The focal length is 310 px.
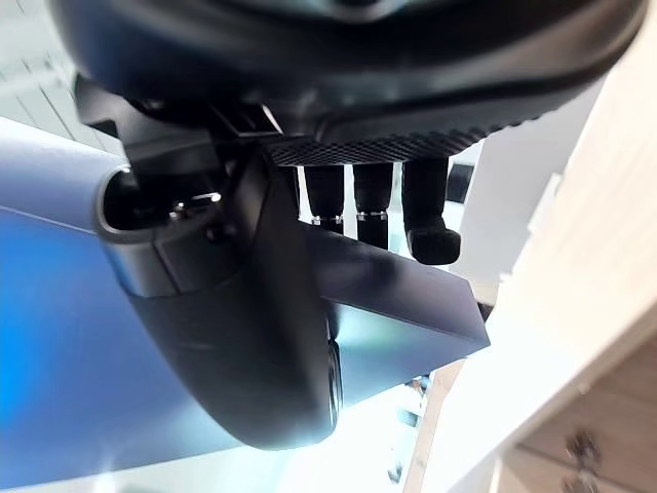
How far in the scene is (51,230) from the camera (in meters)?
0.082

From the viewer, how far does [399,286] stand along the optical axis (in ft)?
0.412

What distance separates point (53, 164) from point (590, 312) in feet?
1.253

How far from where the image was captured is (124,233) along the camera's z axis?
0.052 m

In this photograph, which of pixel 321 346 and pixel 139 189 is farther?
pixel 321 346

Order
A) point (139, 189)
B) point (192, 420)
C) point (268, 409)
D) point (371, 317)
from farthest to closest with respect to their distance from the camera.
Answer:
1. point (192, 420)
2. point (371, 317)
3. point (268, 409)
4. point (139, 189)

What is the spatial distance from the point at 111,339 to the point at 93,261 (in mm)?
32

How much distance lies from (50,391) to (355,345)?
12.0 centimetres

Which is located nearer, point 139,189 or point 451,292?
point 139,189

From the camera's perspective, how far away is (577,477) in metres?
0.448

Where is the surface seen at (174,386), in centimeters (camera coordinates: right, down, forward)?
(-6.2, 5.2, 11.8)

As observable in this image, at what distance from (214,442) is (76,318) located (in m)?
0.089

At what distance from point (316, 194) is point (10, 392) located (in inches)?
5.80

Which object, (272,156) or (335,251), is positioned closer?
(272,156)

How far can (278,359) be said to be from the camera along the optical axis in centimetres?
7.3

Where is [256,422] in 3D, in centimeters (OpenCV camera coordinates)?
(-2.2, 4.7, 8.5)

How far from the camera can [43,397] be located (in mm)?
119

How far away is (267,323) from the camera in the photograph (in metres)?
0.067

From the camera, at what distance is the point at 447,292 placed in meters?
0.141

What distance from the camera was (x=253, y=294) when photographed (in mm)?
61

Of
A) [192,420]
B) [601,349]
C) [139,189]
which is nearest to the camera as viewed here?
[139,189]

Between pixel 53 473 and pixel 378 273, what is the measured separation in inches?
7.63

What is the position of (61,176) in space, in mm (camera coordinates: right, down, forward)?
(-81, -22, 90)
